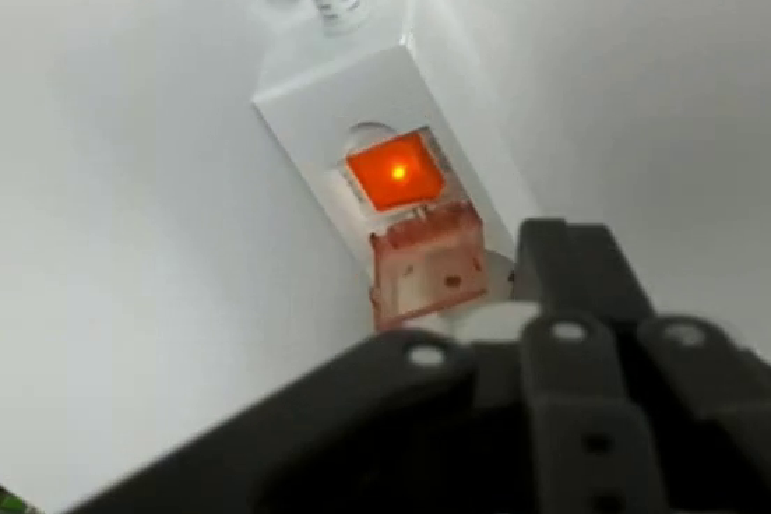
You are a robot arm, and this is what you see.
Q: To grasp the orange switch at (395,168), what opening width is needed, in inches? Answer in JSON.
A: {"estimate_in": 0.8}
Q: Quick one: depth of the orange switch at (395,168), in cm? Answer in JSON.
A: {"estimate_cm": 27.2}
